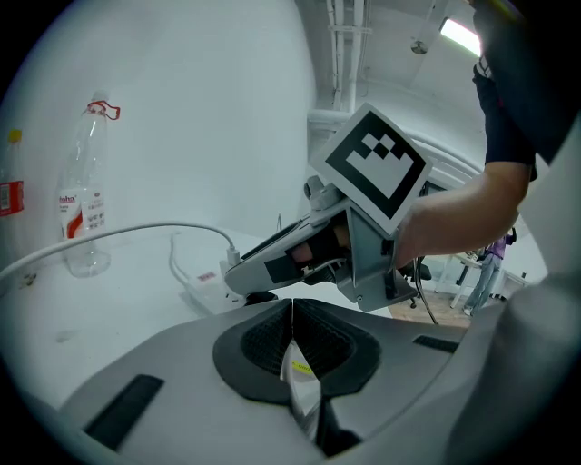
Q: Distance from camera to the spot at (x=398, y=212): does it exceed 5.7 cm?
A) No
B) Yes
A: B
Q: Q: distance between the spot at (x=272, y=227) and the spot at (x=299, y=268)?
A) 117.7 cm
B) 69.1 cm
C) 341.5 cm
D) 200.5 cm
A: A
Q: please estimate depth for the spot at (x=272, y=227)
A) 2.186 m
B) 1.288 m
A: B
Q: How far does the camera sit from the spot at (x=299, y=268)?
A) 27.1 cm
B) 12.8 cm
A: B
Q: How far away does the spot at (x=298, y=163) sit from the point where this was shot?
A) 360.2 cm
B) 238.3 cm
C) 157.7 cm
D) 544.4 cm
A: C
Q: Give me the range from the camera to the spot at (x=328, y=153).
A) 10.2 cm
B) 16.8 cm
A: A
